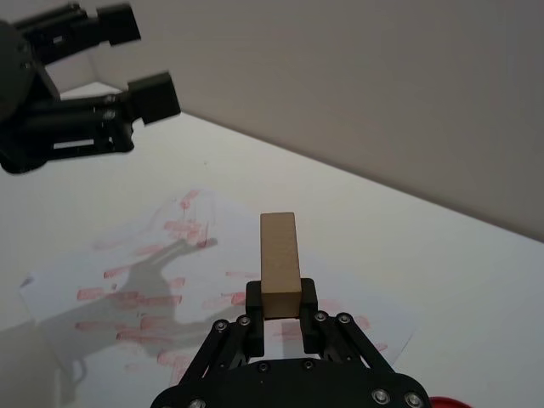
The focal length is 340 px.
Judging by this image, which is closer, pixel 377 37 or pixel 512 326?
pixel 512 326

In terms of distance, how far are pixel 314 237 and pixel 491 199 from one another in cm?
19.5

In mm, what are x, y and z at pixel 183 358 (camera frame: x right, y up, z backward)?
(-67, -114, -246)

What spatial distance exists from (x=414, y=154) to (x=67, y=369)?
38.6 centimetres

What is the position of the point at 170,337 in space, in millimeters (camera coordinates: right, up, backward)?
(-81, -104, -260)

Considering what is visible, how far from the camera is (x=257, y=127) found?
1.683 ft

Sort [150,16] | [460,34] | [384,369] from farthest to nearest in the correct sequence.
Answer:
[150,16] > [460,34] > [384,369]

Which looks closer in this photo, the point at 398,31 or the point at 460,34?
the point at 460,34

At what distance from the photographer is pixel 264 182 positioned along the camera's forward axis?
1.359 feet

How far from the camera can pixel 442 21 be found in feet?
1.001

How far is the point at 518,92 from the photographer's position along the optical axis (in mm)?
295

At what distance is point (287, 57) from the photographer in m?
0.423

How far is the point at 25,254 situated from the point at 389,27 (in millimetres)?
437

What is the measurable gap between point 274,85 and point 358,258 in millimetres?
269

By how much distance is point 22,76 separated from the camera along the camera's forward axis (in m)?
0.147

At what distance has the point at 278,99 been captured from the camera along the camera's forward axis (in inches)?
18.30

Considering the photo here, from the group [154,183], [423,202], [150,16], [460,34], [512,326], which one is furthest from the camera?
[150,16]

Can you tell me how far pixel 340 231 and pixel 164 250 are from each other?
0.179 metres

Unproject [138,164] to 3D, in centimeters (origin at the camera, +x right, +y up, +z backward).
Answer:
(-18.4, 5.4, -45.2)

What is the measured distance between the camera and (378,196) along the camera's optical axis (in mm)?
387

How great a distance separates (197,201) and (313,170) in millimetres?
152

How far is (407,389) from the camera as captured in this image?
99 mm
